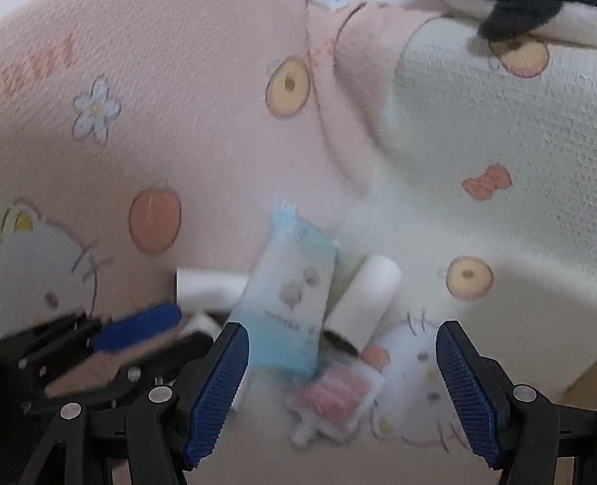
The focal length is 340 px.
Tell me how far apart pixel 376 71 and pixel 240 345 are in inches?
11.27

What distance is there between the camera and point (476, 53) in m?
0.235

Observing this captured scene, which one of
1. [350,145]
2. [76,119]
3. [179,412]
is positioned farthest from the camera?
[350,145]

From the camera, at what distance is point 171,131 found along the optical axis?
0.310 metres

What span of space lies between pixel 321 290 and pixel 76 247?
25.0 centimetres

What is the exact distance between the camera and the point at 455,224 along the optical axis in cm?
34.3

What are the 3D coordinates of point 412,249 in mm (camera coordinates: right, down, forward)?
(138, 9, 392)

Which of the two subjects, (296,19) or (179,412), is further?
(296,19)

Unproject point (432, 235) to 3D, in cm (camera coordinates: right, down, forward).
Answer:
(15.5, -0.8, 37.0)

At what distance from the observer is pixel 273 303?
1.032 feet

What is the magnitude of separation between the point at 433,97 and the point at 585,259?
0.240 m

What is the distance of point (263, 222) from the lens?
407 millimetres

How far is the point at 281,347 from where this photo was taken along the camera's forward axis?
0.983ft

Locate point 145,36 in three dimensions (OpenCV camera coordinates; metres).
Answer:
(-0.154, -0.193, 0.254)

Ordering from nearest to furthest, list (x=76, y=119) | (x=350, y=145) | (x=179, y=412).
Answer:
(x=179, y=412)
(x=76, y=119)
(x=350, y=145)

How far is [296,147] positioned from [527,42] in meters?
0.269

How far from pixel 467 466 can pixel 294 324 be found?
0.208 m

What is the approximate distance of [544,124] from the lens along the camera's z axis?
0.226 m

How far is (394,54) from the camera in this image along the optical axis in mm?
279

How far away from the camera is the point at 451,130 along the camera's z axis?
279 mm

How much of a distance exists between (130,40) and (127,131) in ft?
0.293

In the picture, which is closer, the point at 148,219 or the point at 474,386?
the point at 474,386
